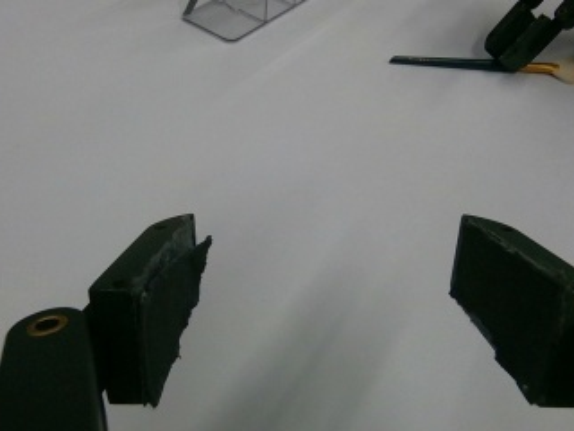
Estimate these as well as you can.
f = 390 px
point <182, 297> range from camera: 85 millimetres
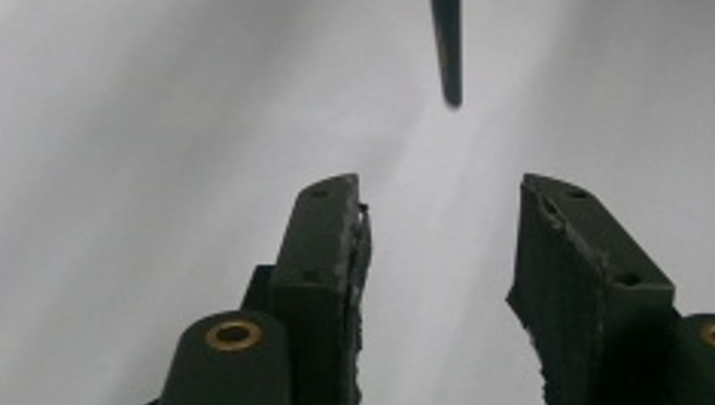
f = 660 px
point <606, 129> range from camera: 211 millimetres
